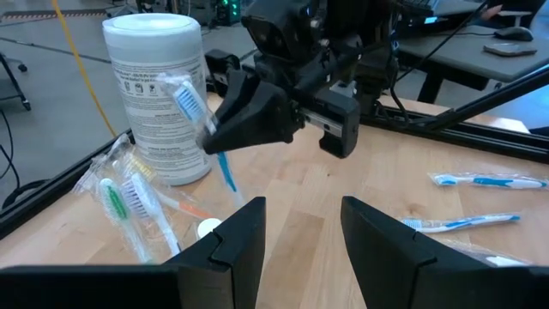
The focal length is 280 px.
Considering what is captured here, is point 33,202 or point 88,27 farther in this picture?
point 88,27

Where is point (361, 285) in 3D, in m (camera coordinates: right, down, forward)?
(0.027, 0.040, 0.087)

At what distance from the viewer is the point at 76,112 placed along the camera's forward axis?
2.188 metres

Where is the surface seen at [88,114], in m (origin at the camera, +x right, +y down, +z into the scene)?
(-1.493, -0.338, 2.187)

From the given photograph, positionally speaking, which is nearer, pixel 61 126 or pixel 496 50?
pixel 496 50

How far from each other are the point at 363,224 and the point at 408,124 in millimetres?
537

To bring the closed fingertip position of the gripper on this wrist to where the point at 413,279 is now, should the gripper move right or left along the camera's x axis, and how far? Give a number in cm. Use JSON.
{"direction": "right", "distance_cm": 1.9}

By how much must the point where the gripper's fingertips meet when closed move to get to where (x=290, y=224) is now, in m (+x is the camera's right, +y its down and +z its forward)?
(0.008, 0.069, 0.253)

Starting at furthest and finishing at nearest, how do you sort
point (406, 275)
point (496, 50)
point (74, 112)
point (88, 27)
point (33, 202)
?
point (88, 27), point (74, 112), point (496, 50), point (33, 202), point (406, 275)

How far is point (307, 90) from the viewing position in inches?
9.49

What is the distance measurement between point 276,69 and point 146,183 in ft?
0.471

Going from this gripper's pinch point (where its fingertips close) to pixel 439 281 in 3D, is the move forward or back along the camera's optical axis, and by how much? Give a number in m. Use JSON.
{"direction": "back", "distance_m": 0.059}

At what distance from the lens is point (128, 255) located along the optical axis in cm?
31.3

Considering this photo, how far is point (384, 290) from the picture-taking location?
72 millimetres

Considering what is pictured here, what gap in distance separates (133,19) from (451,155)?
549 millimetres

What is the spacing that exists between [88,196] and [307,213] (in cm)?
30.2

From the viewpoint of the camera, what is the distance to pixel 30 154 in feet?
5.788

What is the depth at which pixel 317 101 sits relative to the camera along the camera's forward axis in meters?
0.218

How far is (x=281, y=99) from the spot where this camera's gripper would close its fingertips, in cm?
13.2

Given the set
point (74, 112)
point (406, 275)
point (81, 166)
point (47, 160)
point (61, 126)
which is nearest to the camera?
point (406, 275)

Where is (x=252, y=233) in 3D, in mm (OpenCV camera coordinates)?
(-7, 21, 76)

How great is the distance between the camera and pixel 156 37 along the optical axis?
0.939 ft

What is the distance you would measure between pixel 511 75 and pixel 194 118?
0.851m

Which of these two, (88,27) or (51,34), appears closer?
(51,34)

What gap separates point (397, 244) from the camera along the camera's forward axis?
0.067 m

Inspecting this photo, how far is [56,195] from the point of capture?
370mm

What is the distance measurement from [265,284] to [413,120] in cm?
44.7
